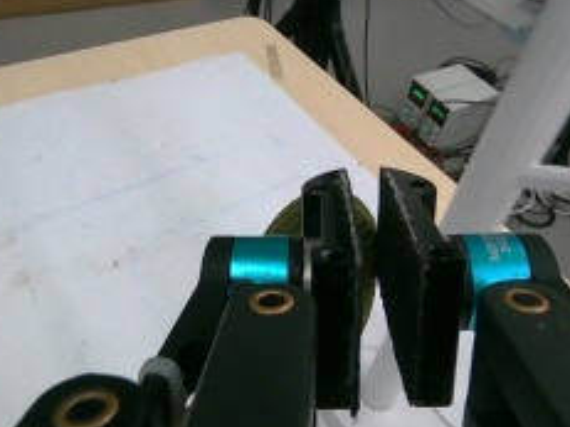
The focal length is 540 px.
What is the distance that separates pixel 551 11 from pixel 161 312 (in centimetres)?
27.2

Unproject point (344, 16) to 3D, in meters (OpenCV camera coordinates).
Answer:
(0.231, -0.769, 2.053)

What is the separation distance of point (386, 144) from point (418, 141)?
107.5cm

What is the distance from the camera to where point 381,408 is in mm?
294

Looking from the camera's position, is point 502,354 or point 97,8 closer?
point 502,354

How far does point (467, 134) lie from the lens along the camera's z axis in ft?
4.996

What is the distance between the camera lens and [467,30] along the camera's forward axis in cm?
210.6

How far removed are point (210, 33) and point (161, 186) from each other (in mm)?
260

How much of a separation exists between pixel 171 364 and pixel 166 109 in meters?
0.429

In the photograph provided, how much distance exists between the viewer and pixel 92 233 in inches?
14.59

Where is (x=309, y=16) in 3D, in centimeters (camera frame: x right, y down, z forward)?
(6.3, -49.6, 132.9)

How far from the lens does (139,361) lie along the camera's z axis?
1.022 feet

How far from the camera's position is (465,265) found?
7.4 centimetres

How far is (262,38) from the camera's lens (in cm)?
60.2

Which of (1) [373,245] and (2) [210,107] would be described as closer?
(1) [373,245]

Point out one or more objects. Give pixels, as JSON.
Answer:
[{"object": "olive strap", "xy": [297, 220]}]

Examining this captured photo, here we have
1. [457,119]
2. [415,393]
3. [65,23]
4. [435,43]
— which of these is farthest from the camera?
[435,43]

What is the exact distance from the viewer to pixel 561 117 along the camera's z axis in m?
0.151
